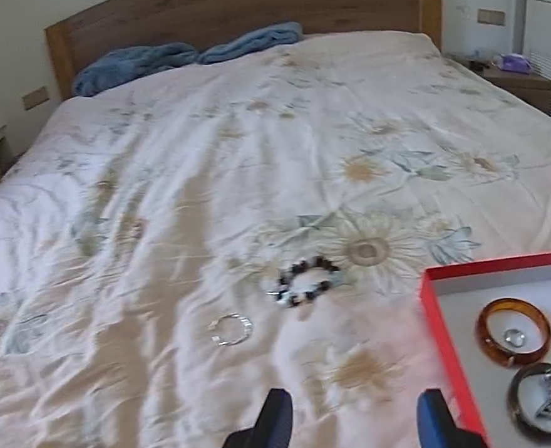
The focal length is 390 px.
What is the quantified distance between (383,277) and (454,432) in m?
0.318

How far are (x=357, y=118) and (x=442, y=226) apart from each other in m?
0.433

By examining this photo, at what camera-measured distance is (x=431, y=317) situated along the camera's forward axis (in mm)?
309

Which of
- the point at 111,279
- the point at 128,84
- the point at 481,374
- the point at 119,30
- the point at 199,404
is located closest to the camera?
the point at 481,374

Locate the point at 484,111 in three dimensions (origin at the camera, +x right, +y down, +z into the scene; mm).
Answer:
(472, -287, 787)

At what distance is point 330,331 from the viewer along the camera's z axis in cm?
34.0

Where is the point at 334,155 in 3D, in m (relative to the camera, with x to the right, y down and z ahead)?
(0.095, -0.116, 0.640)

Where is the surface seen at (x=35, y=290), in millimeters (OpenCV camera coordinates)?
(-354, 74, 475)

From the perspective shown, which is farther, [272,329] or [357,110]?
[357,110]

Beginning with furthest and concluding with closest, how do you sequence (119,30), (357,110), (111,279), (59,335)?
1. (119,30)
2. (357,110)
3. (111,279)
4. (59,335)

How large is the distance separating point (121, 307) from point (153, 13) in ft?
5.276

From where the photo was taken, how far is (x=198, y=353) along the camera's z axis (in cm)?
35.7

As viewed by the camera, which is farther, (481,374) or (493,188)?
(493,188)

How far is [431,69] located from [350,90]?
381 mm

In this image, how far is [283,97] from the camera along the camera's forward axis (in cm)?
97.4

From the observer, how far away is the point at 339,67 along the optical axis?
1201 mm

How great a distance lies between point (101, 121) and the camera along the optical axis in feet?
3.996

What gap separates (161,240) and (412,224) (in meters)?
0.317

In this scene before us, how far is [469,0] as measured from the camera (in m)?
1.577

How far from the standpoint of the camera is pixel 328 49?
1.296 metres

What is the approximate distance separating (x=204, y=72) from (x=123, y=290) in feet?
3.457

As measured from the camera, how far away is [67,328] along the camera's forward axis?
40.9 cm

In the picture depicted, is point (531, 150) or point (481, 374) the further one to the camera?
point (531, 150)
